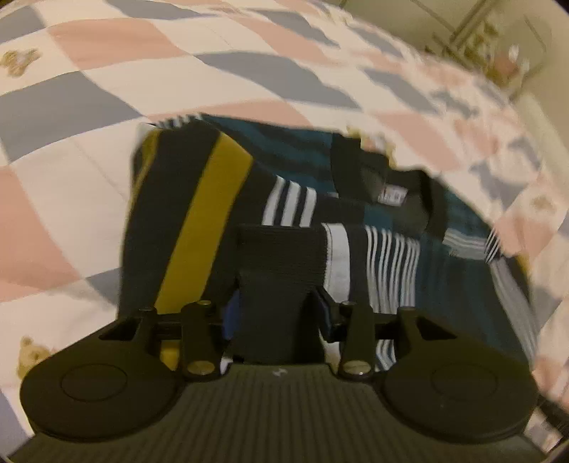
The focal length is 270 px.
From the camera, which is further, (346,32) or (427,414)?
(346,32)

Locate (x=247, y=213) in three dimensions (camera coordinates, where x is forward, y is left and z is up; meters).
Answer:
(0.156, 0.020, 0.008)

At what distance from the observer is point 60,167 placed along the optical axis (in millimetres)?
149

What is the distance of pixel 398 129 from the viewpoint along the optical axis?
1.086 feet

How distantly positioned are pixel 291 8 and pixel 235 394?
68.4 cm

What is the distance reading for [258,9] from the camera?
401mm

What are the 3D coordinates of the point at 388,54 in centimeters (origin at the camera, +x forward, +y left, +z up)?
(52.2, -26.7, 43.2)

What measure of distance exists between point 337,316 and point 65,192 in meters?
0.195

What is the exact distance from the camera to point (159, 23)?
263mm

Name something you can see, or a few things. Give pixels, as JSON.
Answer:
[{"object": "striped shirt", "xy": [356, 228]}]

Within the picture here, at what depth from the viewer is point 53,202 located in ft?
0.454

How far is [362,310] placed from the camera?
94 millimetres

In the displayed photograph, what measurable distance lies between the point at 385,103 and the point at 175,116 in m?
0.310

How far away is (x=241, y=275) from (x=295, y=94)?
8.89 inches

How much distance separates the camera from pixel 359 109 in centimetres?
31.7

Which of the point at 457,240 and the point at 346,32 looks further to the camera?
the point at 346,32

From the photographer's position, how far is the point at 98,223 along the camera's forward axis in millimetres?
148

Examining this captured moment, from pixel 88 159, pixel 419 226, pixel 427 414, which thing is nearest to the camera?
pixel 427 414
